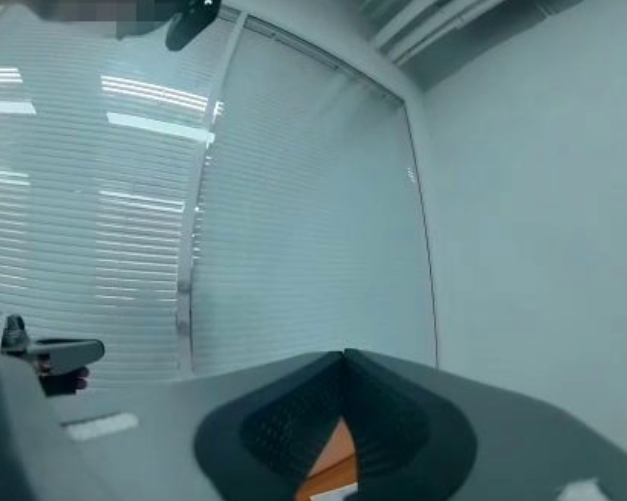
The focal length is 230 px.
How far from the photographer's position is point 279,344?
26.62 inches

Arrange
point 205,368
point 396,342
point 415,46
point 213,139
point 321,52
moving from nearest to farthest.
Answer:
point 205,368 → point 213,139 → point 396,342 → point 321,52 → point 415,46

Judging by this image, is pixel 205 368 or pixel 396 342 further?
pixel 396 342

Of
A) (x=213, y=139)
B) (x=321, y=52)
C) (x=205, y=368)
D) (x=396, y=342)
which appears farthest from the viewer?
(x=321, y=52)

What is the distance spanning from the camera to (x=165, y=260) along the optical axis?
1.881 feet

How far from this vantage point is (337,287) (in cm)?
80.6

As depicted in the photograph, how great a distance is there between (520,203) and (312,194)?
0.933 metres

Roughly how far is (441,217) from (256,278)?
3.367ft

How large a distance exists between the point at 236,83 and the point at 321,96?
0.396 metres

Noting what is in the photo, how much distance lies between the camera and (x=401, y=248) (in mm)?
991

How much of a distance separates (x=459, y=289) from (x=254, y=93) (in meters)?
1.265

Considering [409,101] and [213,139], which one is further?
[409,101]

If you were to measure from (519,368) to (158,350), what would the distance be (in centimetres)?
126.8

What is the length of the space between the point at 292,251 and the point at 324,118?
2.042ft

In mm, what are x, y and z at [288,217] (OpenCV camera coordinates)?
(-86, -110, 771)

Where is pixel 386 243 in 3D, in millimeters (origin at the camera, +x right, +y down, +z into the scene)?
(310, -28, 953)

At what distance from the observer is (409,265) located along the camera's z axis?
995mm

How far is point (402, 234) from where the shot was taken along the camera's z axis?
1.014 metres

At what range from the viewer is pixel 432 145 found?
127.1cm

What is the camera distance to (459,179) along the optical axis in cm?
108.3

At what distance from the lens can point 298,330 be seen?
0.713 metres

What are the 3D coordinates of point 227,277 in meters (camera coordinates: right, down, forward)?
(-0.246, 0.076, 0.646)
